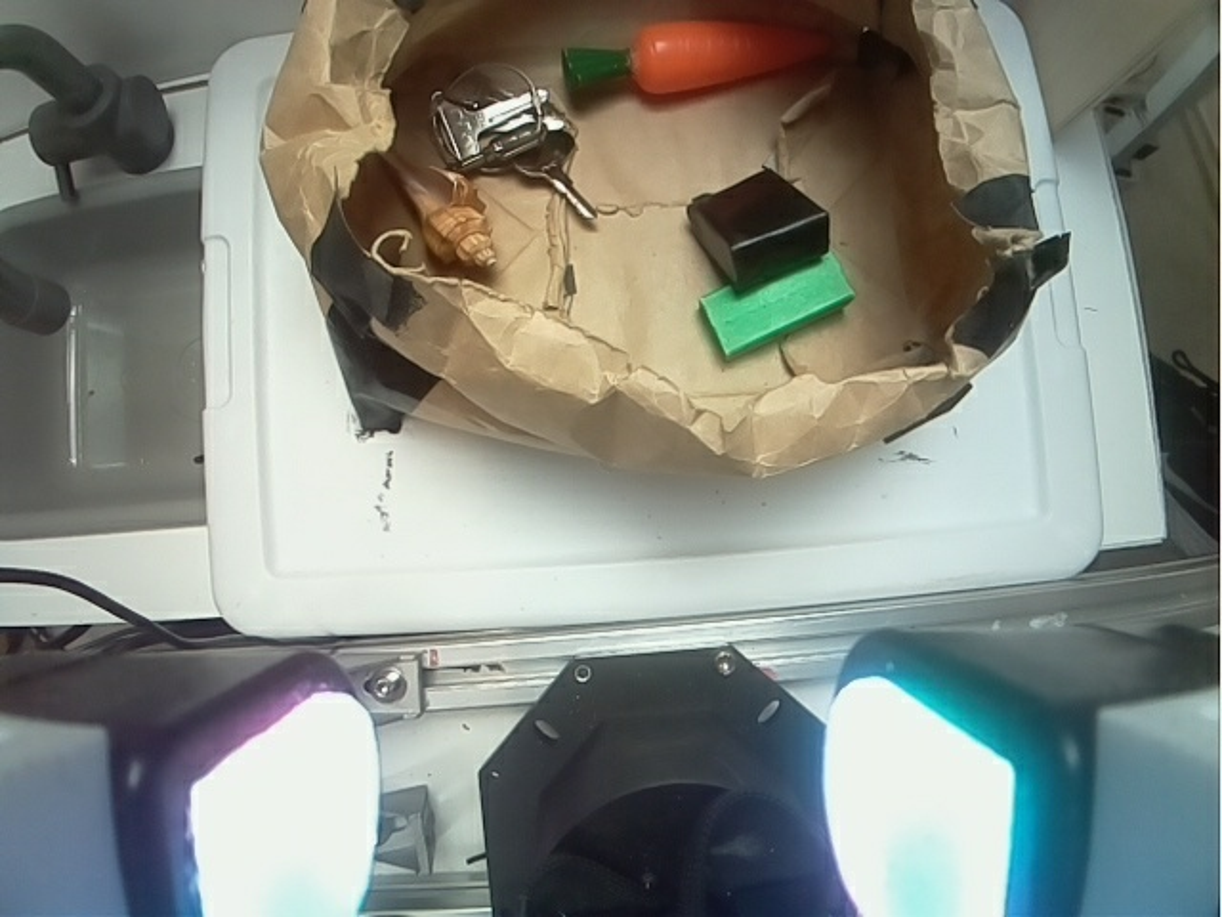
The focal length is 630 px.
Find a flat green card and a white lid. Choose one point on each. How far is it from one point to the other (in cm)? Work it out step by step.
Flat green card: at (776, 308), depth ≈ 26.9 cm
White lid: at (671, 516), depth ≈ 28.1 cm
Difference in the image plane ≈ 10.0 cm
Depth difference = 28.1 - 26.9 = 1.2 cm
Distance = sqrt(difference in the image plane^2 + depth difference^2) = sqrt(10.0^2 + 1.2^2) = 10.1 cm
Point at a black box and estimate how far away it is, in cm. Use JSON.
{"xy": [758, 226], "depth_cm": 25.1}
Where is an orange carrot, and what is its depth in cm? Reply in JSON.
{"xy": [724, 52], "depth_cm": 27.5}
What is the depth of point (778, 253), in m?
0.255
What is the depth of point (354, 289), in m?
0.167
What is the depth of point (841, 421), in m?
0.173
